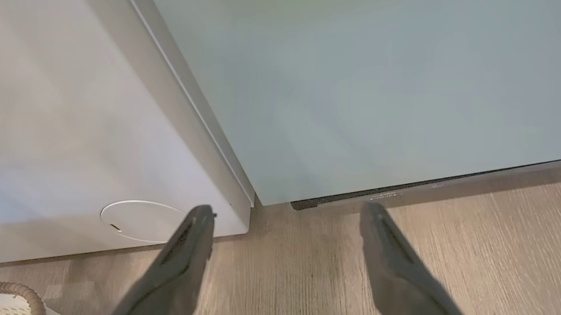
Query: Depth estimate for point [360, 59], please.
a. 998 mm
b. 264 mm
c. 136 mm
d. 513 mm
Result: b. 264 mm
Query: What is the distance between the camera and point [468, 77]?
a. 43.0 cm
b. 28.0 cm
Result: b. 28.0 cm
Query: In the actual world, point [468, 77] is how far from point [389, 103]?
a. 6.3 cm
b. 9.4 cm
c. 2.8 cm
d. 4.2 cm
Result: a. 6.3 cm
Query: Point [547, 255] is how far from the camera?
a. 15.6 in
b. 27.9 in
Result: a. 15.6 in
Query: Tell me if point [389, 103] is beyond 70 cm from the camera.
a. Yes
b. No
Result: b. No
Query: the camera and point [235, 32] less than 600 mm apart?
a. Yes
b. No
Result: a. Yes
